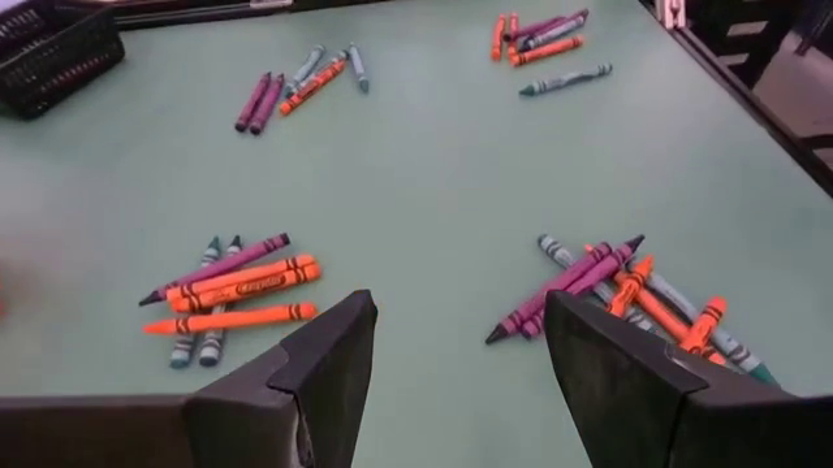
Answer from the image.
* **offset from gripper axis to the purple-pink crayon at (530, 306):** right 5.2 centimeters and down 6.3 centimeters
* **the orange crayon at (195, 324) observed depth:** 23.5 centimeters
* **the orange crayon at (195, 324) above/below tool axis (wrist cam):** down 7.1 centimeters
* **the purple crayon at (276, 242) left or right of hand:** left
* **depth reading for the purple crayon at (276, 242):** 27.4 centimeters
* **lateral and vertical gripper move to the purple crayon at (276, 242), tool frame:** left 10.4 centimeters and down 4.1 centimeters
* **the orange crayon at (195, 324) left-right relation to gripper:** left
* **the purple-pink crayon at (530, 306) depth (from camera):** 24.0 centimeters
